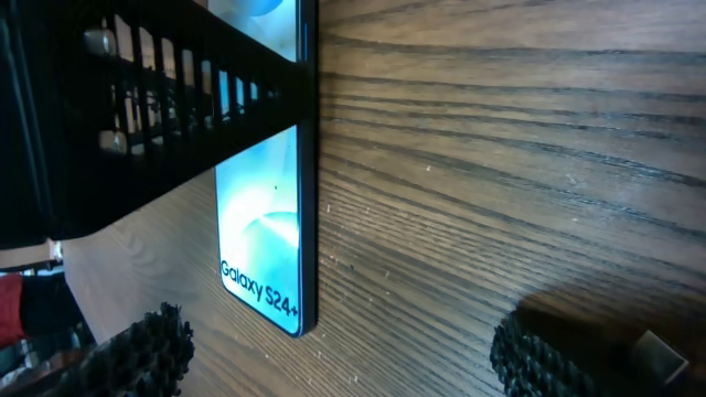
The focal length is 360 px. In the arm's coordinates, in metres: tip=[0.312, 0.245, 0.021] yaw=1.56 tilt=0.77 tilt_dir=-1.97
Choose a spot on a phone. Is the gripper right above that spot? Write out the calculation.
Phone: pixel (266, 176)
Spot straight below the gripper: (415, 290)
Gap right in the image ≈ -0.073 m
Gap up in the image ≈ 0.032 m
Image right, in the arm's axes = (cos(yaw), sin(yaw)) = (cos(1.56), sin(1.56)) = (0.011, 1.000)
Image up, in the arm's axes = (-sin(yaw), cos(yaw)) = (-1.000, 0.011)
Move = gap right × image right + gap up × image up = -0.073 × (0.011, 1.000) + 0.032 × (-1.000, 0.011) = (-0.033, -0.073) m
Goal = tip + move = (0.312, 0.245) + (-0.033, -0.073) = (0.279, 0.172) m
Distance to move = √((-0.033)² + (-0.073)²) = 0.080 m
Lined up (within 0.02 m)? 0.080 ≥ 0.02, so no
